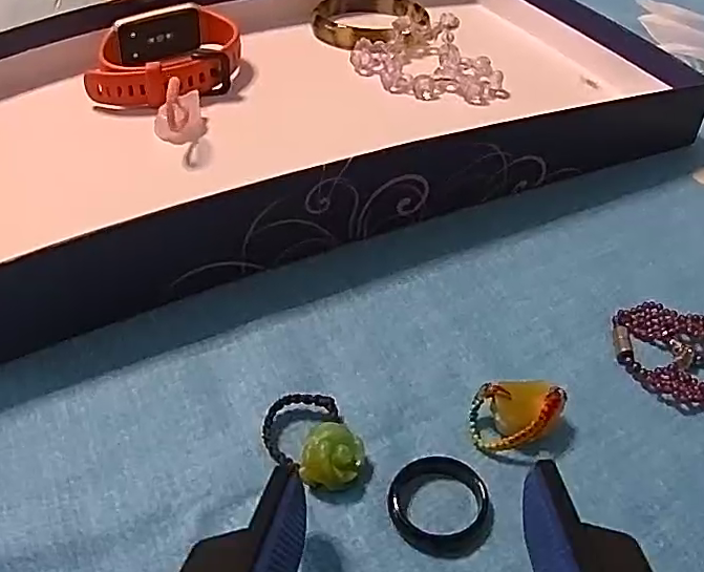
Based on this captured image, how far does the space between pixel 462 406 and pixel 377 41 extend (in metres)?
0.198

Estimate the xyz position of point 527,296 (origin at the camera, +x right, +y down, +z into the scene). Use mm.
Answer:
(51, 3, 184)

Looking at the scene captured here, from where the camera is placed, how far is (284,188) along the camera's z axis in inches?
6.75

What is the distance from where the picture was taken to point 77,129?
0.247 metres

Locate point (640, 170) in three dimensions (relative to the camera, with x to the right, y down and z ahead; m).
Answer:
(0.113, -0.047, 0.236)

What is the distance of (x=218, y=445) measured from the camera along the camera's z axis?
14.7cm

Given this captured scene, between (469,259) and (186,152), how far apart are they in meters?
0.113

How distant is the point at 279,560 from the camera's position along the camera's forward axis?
9.9cm

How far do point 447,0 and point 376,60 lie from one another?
0.349 ft

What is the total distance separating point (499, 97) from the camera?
271mm

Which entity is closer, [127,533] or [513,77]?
[127,533]

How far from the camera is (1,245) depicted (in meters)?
0.196

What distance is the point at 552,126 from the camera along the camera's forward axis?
0.668ft

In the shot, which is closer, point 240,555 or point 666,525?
point 240,555

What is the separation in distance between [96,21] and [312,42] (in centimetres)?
10.9

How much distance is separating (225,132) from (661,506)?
0.197 metres

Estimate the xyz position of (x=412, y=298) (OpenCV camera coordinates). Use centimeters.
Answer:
(1.7, 0.3, 18.2)

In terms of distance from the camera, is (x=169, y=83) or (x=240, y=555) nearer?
(x=240, y=555)

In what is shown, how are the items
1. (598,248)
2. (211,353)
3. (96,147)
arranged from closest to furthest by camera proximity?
(211,353)
(598,248)
(96,147)

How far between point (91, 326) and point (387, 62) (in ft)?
0.592

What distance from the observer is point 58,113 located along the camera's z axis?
0.843 feet

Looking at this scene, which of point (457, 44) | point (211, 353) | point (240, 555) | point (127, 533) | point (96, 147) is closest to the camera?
point (240, 555)

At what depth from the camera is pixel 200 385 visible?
0.520 ft
